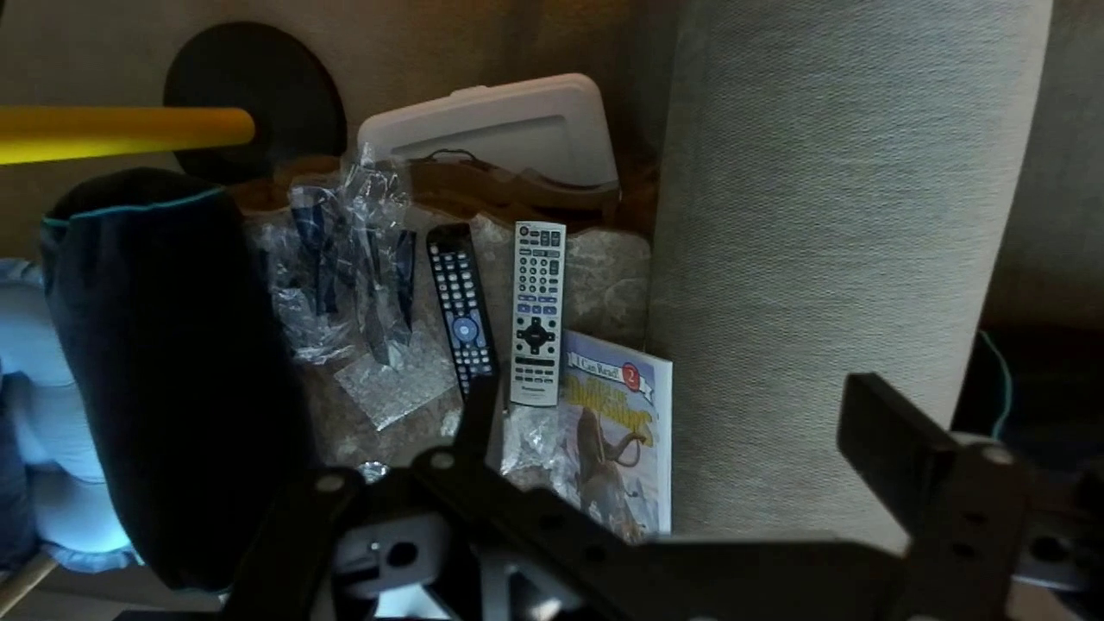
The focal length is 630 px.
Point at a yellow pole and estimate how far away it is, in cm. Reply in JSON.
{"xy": [47, 132], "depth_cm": 79.0}
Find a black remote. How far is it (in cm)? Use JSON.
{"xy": [450, 247], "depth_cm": 62.2}
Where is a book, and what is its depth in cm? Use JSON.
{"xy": [615, 382], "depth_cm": 59.6}
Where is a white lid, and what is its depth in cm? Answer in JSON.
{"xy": [523, 123], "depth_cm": 99.8}
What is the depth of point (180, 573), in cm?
65.8
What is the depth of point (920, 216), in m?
0.444
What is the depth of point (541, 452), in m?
0.698
